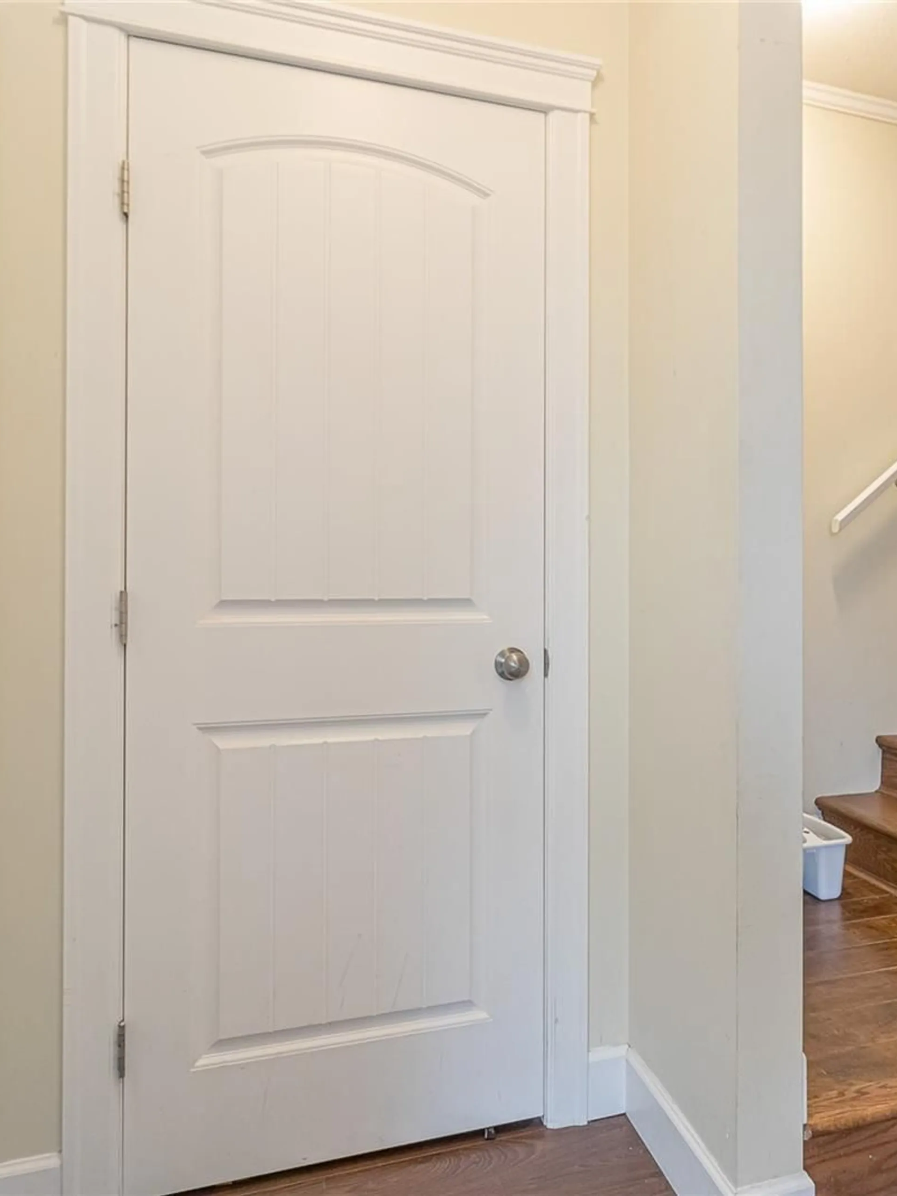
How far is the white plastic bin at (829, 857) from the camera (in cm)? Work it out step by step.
Edge pixels: (819, 816), (820, 900)
Actual size: about 23.5 cm
Apparent size = sqrt((820 - 819)^2 + (900 - 816)^2) = 84 px
Focal length: about 800 px
Distance = focal length * actual size / apparent size = 800 * 23.5 / 84 = 223.8 cm
